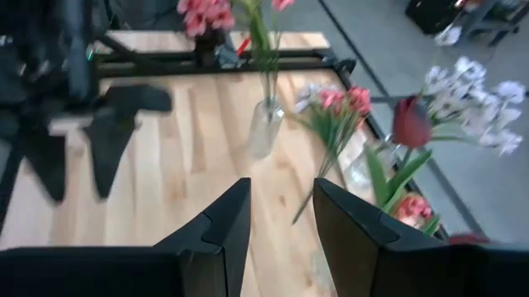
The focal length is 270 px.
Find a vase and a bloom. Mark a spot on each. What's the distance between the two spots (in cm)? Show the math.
Vase: pixel (269, 114), depth ≈ 47.8 cm
Bloom: pixel (412, 122), depth ≈ 23.6 cm
Offset across the image ≈ 12.6 cm
Depth offset = 47.8 - 23.6 = 24.2 cm
Distance = √(offset across the image² + depth offset²) = √(12.6² + 24.2²) = 27.3 cm
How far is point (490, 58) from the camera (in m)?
2.818
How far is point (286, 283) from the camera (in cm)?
43.0
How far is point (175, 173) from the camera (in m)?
0.508
